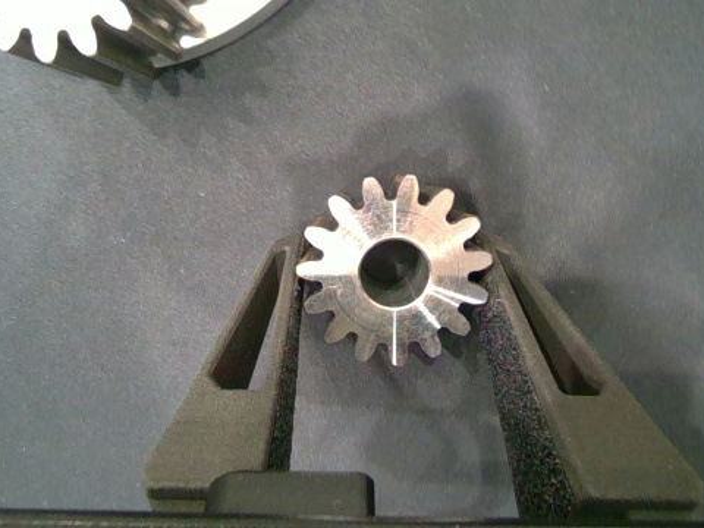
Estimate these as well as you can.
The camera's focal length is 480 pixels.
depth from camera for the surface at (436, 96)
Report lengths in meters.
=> 0.120m
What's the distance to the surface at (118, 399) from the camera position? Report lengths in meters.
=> 0.138m
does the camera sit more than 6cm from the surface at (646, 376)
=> Yep
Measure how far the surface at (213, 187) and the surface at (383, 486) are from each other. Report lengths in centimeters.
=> 10.0cm
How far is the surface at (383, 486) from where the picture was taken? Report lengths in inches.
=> 5.6in
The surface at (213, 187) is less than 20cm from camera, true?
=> Yep
